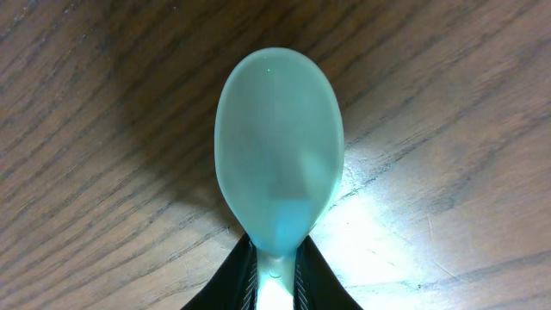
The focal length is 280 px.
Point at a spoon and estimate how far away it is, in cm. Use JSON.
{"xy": [278, 127], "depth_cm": 7.1}
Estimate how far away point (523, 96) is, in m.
0.072
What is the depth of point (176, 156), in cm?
8.1
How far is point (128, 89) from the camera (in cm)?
7.2
